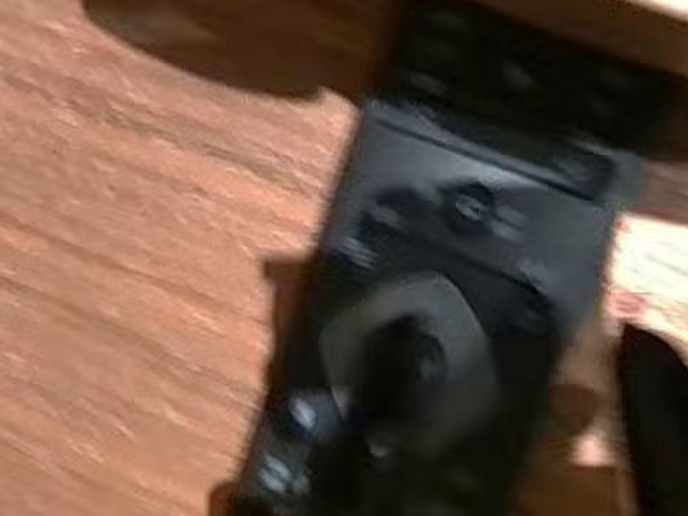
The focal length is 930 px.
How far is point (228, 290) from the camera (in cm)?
18.5
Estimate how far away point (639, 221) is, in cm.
17.1
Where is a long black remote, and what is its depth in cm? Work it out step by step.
Location: (489, 179)
Opposite edges: (286, 337), (538, 425)
Apparent span = sqrt((538 - 286)^2 + (425 - 337)^2) = 267 px
Actual span ≈ 4.5 cm
Distance = focal length * actual span / apparent span = 930 * 4.5 / 267 = 15.7 cm
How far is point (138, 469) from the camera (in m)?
0.193
